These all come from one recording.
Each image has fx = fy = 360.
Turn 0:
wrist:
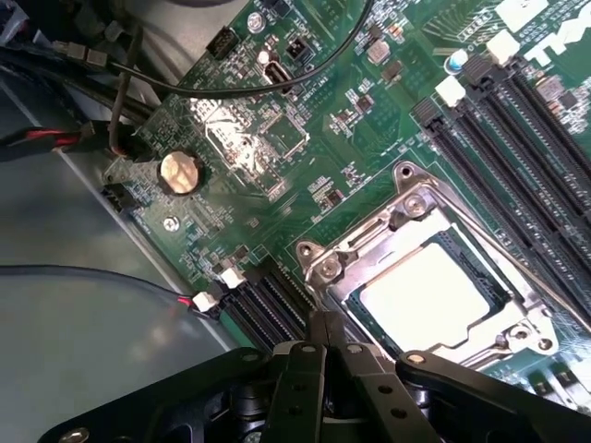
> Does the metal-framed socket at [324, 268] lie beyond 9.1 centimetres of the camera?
yes
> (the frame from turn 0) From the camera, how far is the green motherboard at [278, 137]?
Close to 16.3 centimetres.
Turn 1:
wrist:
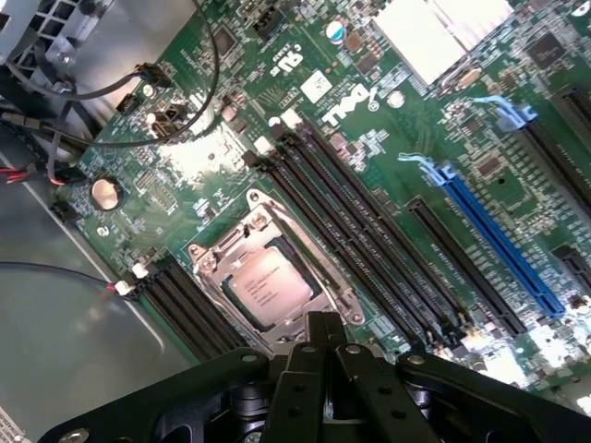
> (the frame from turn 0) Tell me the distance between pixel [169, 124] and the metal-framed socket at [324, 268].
My estimate is 10.1 centimetres.
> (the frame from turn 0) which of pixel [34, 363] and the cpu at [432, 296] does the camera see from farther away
I think the cpu at [432, 296].
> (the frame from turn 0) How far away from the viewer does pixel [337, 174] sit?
It's about 16.0 centimetres away.
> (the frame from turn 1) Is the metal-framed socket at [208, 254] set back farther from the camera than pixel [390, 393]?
yes
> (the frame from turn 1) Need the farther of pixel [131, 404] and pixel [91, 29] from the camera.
Probably pixel [91, 29].
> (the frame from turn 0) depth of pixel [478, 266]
It's roughly 15.1 centimetres from the lens.
